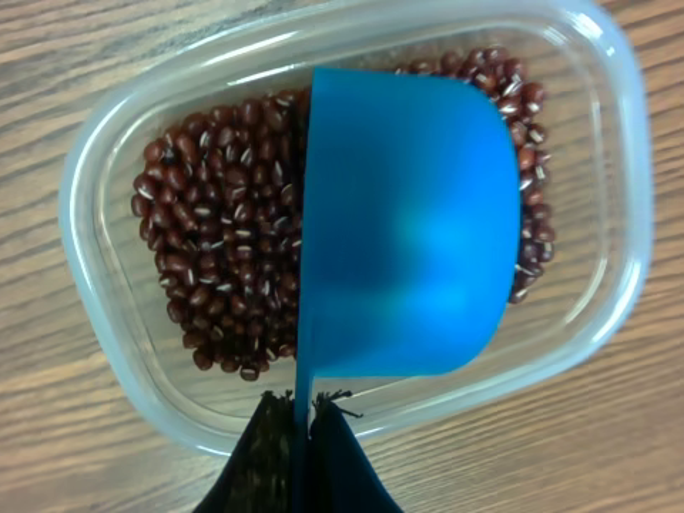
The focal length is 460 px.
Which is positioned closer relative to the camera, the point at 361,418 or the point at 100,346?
the point at 100,346

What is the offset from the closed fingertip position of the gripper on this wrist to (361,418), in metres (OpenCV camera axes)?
(0.016, 0.044, 0.129)

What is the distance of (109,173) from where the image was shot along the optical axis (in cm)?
17.5

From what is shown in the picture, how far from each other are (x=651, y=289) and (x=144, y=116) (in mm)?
248

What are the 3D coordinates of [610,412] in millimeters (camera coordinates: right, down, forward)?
(141, 82, 252)

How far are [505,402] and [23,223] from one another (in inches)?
9.24

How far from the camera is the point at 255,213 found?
0.15 m

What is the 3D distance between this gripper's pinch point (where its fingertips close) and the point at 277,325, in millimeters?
68

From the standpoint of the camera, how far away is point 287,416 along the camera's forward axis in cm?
8.0

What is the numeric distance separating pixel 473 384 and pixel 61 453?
0.20 m

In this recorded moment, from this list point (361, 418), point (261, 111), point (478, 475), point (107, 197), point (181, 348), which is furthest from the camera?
point (478, 475)

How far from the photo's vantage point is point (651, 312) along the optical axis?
24.0 cm

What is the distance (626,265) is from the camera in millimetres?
229

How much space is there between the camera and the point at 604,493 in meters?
0.27

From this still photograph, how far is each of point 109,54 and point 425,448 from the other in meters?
0.23

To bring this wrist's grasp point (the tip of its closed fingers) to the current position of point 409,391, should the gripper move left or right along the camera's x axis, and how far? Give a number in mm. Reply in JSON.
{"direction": "right", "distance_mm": 39}

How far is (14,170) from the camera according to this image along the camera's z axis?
0.553 feet

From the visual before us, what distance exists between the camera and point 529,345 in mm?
232

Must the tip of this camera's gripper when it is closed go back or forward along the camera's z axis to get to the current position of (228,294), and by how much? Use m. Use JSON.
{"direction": "forward", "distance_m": 0.061}

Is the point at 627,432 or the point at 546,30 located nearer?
the point at 546,30

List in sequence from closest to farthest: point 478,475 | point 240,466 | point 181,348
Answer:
point 240,466
point 181,348
point 478,475

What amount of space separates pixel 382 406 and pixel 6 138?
19.7 cm

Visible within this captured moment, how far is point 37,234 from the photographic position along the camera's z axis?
6.92 inches

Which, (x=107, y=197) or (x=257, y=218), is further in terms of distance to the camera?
(x=107, y=197)

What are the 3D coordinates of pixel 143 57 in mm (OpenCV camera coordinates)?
(-75, -75, 168)

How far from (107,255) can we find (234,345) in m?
0.07

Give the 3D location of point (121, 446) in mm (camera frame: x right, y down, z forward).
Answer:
(-102, 88, 206)
